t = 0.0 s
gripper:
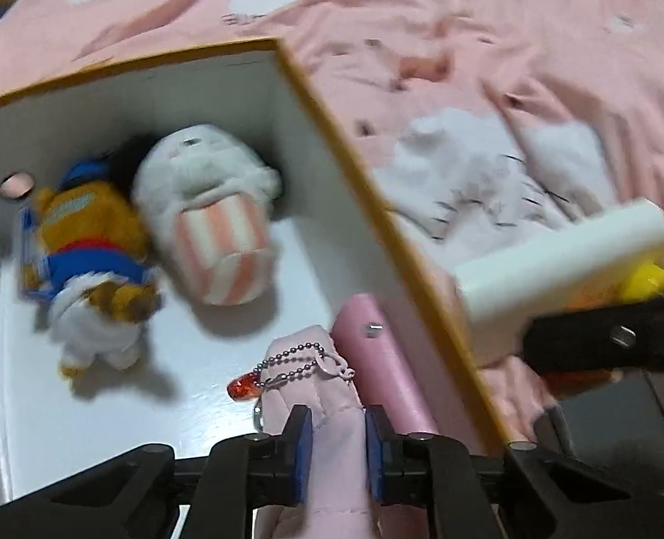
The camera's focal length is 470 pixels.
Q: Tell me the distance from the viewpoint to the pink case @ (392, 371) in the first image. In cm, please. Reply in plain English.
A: Roughly 17.3 centimeters.
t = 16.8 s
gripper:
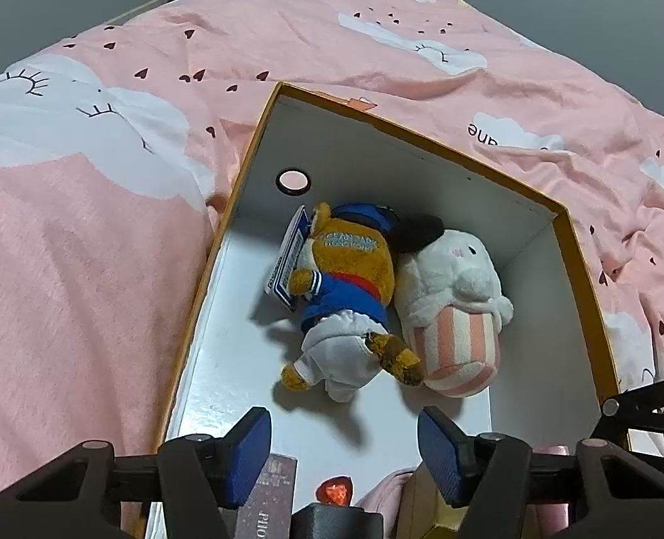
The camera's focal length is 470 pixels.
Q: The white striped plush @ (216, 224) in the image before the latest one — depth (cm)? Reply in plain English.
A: Close to 23.5 centimeters.
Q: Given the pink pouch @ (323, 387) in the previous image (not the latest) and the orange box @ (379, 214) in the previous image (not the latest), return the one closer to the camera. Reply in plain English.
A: The pink pouch is nearer.
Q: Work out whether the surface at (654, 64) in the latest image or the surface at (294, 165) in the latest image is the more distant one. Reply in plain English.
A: The surface at (654, 64) in the latest image is farther.
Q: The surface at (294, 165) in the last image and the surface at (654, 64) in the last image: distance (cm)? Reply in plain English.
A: Estimated: 202.3 centimeters.
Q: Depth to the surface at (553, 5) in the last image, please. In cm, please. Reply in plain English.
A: Around 152.7 centimeters.
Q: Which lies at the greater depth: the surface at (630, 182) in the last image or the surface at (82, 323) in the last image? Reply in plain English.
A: The surface at (630, 182) in the last image sits farther back.
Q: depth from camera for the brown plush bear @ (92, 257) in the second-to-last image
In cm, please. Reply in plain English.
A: Estimated at 22.5 centimeters.
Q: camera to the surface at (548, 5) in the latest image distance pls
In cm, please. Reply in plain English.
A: Roughly 153.4 centimeters from the viewpoint.
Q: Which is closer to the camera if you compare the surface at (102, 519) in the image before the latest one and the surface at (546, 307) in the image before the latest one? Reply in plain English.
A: That's the surface at (102, 519) in the image before the latest one.
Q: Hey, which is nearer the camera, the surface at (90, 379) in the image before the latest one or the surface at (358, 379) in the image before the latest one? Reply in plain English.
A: Should be the surface at (358, 379) in the image before the latest one.
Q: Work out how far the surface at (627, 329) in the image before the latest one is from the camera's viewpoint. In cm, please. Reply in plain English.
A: The camera is 9.7 centimeters from the surface at (627, 329) in the image before the latest one.
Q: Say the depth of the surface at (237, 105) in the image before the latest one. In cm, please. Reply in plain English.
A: Maybe 27.6 centimeters.
